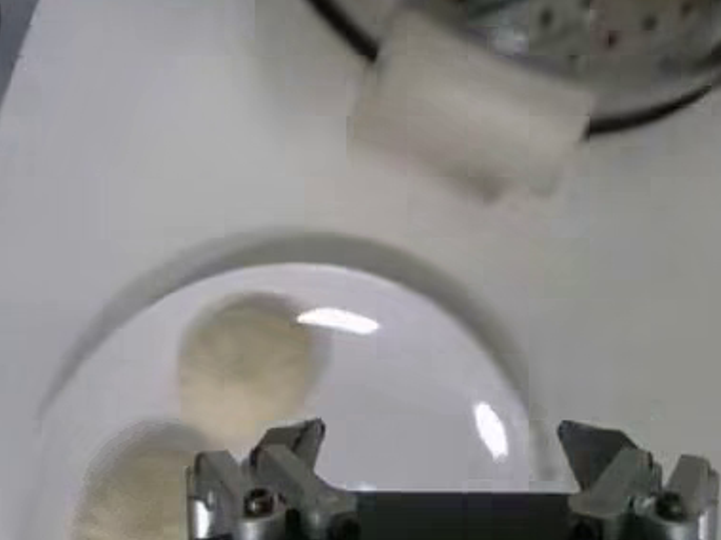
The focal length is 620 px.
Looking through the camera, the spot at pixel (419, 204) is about 43.1 centimetres away.
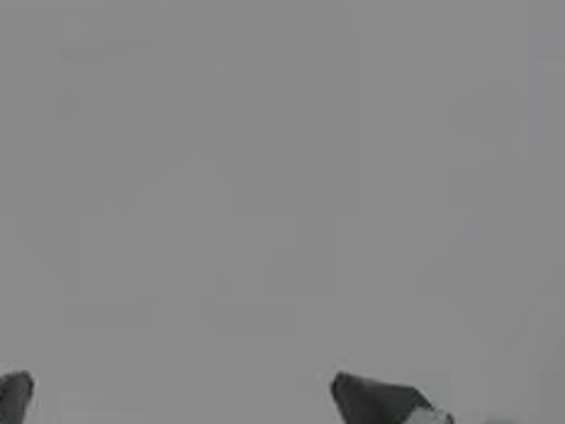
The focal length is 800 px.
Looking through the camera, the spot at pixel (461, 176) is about 50.4 centimetres away.
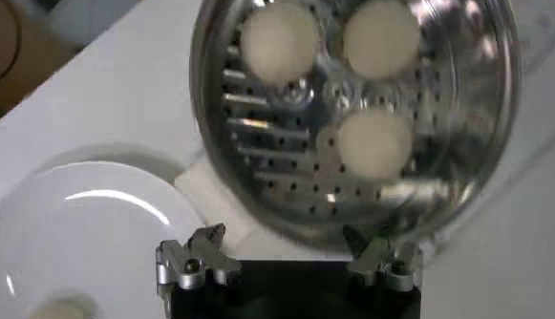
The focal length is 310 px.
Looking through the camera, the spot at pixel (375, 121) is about 30.3 centimetres away.
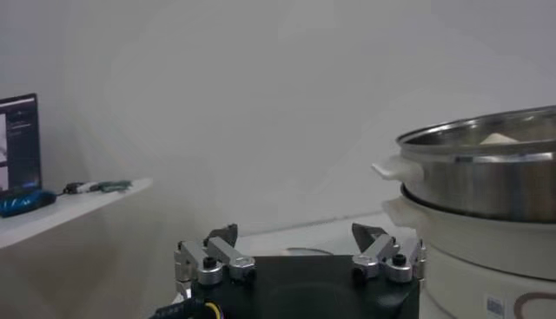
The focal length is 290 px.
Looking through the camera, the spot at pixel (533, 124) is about 43.4 centimetres away.
